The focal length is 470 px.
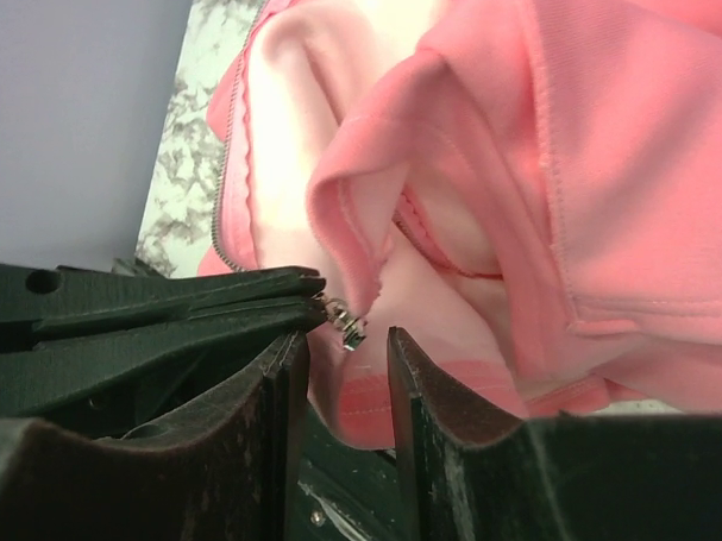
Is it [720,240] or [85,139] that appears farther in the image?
[85,139]

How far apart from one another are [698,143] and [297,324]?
127mm

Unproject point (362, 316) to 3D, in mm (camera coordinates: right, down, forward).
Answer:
(0, 15, 146)

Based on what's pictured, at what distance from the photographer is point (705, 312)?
144mm

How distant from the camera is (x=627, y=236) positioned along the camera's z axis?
14.8 cm

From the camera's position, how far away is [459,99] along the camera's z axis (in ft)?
0.46

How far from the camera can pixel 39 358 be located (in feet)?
0.42

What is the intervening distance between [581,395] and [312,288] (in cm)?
16.1

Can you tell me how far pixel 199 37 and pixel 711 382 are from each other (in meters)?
0.61

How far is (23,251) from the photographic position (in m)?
0.58

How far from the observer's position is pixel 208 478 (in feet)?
0.20

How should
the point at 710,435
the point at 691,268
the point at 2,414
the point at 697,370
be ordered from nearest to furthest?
the point at 710,435, the point at 2,414, the point at 691,268, the point at 697,370

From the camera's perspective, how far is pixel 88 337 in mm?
135

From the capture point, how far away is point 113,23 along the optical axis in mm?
573

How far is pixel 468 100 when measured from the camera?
0.463 feet

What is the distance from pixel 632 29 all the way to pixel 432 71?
58 millimetres

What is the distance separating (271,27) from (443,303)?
0.482ft

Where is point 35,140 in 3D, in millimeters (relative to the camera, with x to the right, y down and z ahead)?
(-388, -154, 552)

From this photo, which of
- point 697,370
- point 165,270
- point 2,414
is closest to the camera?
point 2,414

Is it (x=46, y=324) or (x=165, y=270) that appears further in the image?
(x=165, y=270)

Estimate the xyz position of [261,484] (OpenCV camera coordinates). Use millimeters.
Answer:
(-20, 42, 90)

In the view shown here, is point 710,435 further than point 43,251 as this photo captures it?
No

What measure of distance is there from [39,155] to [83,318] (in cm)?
54.8
